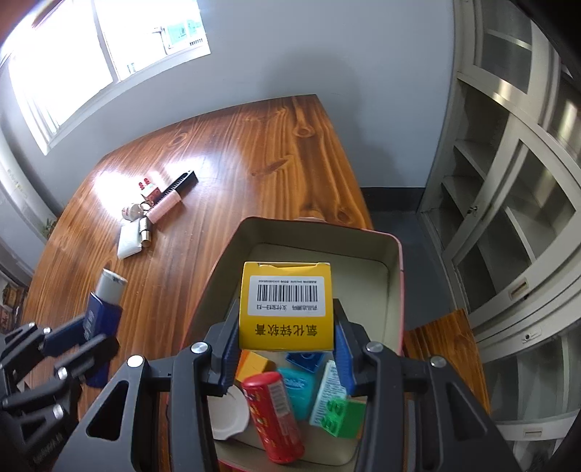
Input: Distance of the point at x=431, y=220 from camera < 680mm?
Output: nope
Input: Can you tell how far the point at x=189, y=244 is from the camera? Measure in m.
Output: 0.317
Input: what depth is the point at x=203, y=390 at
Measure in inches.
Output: 2.5
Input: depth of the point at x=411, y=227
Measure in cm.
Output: 115.9
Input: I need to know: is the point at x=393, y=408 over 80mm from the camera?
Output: nope
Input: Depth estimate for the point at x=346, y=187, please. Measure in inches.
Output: 13.4
